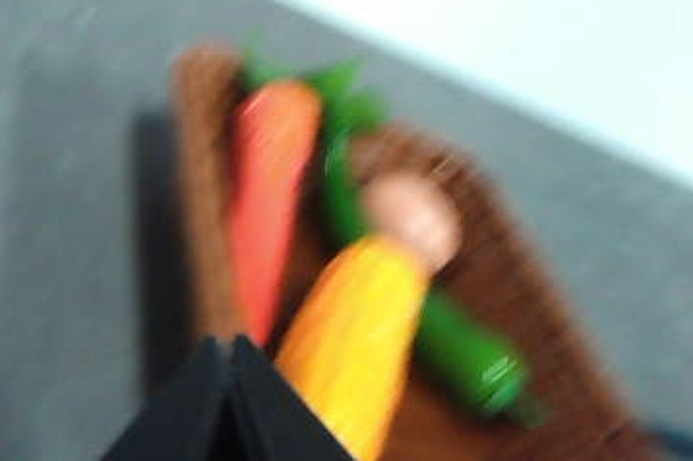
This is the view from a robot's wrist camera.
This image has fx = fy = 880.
If the green vegetable @ (463, 363) were shoved to the left across the picture, would it head toward the middle or the edge?
=> The middle.
Which direction, right or left, do you sweep the green vegetable @ (463, 363) to get it farther from the gripper, as the camera sees it?
=> Right.
